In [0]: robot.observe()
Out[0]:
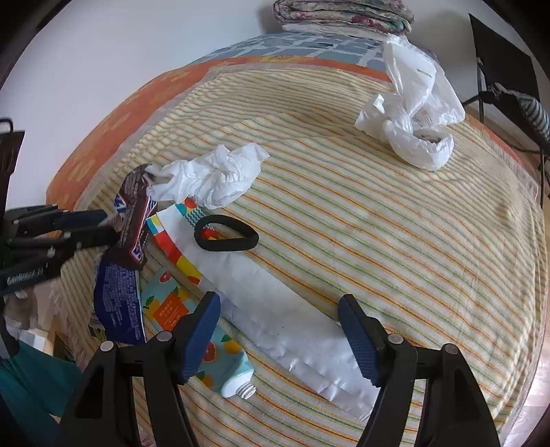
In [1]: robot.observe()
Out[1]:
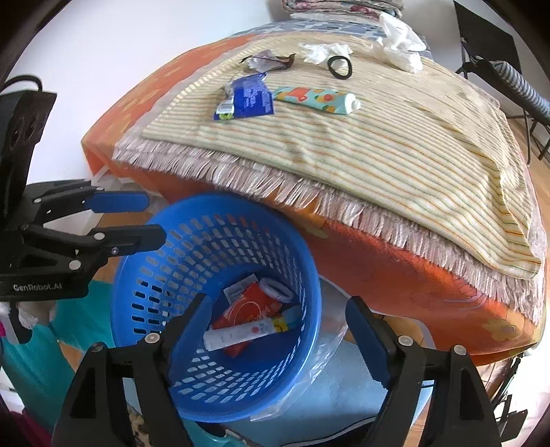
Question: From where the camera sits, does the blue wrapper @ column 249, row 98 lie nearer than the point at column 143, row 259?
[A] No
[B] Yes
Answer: B

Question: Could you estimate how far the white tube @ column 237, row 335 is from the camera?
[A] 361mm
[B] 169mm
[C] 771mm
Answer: A

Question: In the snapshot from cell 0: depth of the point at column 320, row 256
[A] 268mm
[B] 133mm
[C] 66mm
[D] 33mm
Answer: B

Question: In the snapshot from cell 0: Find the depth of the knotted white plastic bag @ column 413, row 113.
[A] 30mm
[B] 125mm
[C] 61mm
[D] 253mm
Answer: B

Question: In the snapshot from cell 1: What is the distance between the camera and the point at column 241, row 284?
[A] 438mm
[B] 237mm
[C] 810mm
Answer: A

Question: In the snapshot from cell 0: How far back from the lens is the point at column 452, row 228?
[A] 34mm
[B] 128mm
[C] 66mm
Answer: B

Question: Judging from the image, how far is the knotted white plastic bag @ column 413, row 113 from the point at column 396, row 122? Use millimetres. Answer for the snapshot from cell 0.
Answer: 20mm

